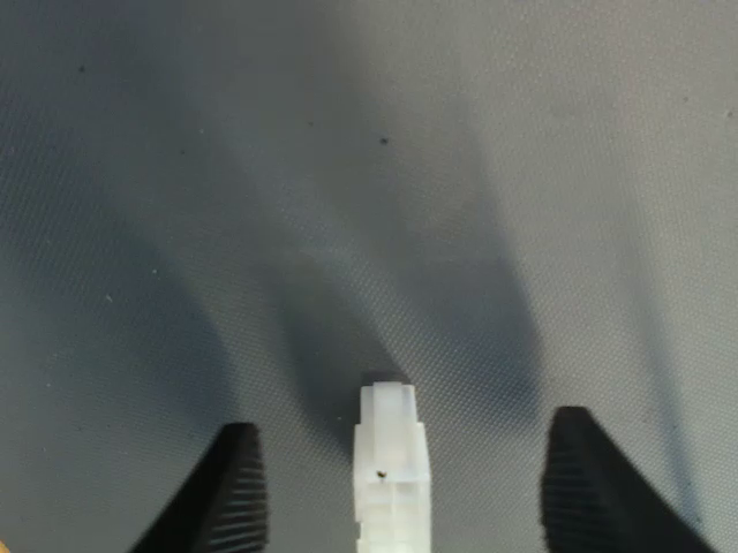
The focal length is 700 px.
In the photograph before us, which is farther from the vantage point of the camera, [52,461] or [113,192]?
[52,461]

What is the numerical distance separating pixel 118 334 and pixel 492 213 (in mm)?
67

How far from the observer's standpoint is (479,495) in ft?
0.453

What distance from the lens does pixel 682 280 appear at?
0.385ft

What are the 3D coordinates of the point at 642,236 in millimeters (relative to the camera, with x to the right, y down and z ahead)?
(44, -6, 114)

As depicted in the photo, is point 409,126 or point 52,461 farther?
point 52,461

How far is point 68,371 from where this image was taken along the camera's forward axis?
0.125 metres

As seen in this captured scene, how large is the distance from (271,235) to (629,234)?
5.8cm

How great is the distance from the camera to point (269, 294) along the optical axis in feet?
0.388

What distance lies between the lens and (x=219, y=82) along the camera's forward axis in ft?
0.337

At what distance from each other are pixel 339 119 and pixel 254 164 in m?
0.015

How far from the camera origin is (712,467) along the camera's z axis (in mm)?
135

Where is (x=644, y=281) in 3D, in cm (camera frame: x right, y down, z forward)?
(4.6, 0.1, 11.7)

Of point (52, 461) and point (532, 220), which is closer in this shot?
point (532, 220)

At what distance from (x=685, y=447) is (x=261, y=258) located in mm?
87

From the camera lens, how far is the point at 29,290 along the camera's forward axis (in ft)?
0.387

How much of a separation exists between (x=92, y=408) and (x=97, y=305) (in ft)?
0.071

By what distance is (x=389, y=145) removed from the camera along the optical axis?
10.7 centimetres

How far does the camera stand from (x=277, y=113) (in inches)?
4.12

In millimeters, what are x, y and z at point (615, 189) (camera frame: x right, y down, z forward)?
(38, -14, 110)
